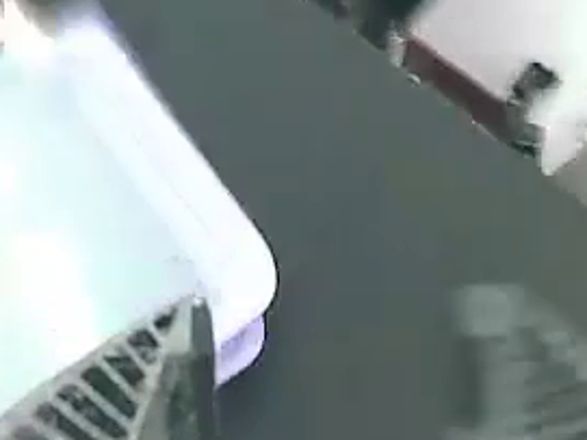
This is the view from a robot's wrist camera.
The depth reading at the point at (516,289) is 46.6cm.
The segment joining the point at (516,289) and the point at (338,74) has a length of 13.4cm.
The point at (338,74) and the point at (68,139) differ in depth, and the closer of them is the point at (68,139).
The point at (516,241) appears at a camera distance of 48.7cm.
